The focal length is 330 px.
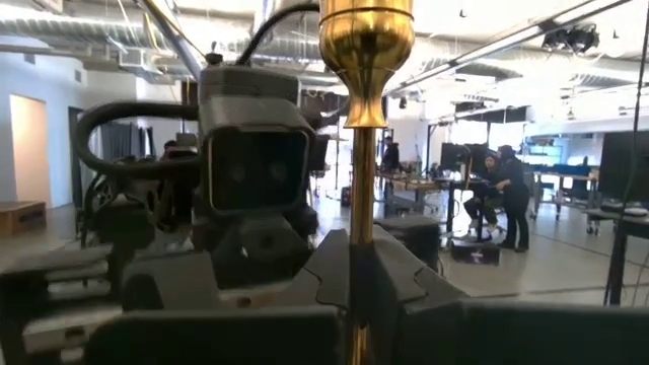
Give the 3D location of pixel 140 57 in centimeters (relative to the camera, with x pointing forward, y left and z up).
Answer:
(501.2, 277.9, 194.9)

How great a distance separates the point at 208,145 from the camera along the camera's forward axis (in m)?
0.144

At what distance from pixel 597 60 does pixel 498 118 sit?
4.645 ft

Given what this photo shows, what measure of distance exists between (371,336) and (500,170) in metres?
4.716

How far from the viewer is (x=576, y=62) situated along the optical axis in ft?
15.086

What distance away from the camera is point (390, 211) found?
16.392ft

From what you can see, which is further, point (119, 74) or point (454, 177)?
point (119, 74)

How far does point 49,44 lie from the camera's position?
15.403ft

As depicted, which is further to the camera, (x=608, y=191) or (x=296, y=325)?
(x=608, y=191)

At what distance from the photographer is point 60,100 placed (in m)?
5.119

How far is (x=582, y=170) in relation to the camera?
4.908 metres

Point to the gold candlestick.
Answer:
(365,61)

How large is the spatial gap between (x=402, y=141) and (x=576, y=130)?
2.596 meters

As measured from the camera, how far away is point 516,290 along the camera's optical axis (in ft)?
10.250

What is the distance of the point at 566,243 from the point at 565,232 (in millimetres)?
512

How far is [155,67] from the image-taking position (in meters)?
5.118

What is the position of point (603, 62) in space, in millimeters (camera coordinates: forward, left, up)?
(4579, -3959, 1712)

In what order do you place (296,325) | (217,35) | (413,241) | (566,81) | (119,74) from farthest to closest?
(119,74)
(566,81)
(217,35)
(413,241)
(296,325)
